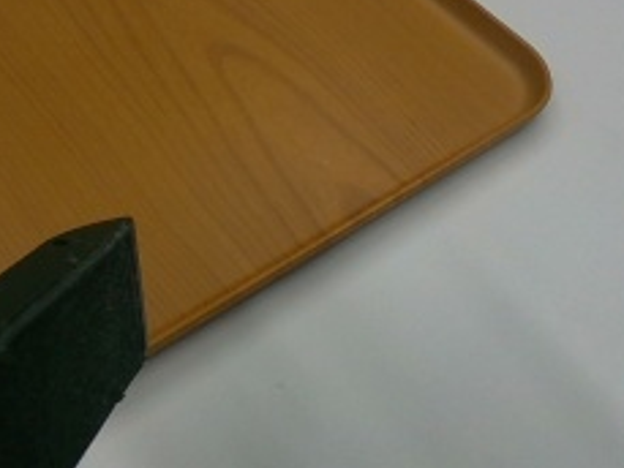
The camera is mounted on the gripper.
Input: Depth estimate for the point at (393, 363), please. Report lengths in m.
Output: That's 0.198 m.
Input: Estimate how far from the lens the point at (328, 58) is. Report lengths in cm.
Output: The depth is 27.0 cm.
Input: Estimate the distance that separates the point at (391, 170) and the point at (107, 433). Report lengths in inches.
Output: My estimate is 5.4 in.
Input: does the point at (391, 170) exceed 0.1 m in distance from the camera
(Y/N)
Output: Y.
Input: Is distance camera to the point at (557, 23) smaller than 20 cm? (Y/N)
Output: N.
